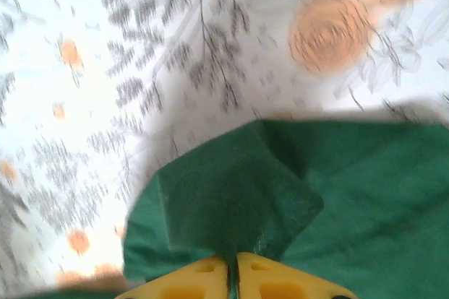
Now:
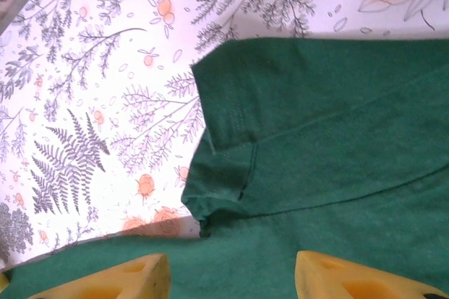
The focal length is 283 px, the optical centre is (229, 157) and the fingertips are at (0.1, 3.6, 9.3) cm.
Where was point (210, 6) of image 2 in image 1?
[127, 58]
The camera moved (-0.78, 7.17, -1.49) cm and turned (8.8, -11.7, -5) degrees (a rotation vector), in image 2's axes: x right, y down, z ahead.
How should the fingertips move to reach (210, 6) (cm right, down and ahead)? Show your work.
In image 1: (127, 58)
Lens distortion: small
With the camera's turn undone = (127, 58) rotated by (-8.8, 11.7, 5) degrees = (198, 103)
Disparity in y = 103 − 6 = 97 px
Pixels from centre = 103 − 157 = -54 px
Depth = (focal length × move down − pixels from centre × move ahead) / disparity = (283 × 7.17 − (-54) × (-1.49)) / 97 = (2029.11 − 80.46) / 97 = 1948.65 / 97 = 20.1 cm
Right of the camera = (x − centre x) × depth / focal length = (210 − 229) × 20.1 / 283 = -1.3 cm
Down from the camera = (y − centre y) × depth / focal length = (6 − 157) × 20.1 / 283 = -10.7 cm
From the fingertips = (right, down, depth) − fingertips = (-1.3, -10.7, 20.1) − (0.1, 3.6, 9.3) = (-1.4, -14.3, 10.8) cm
Between the fingers? no
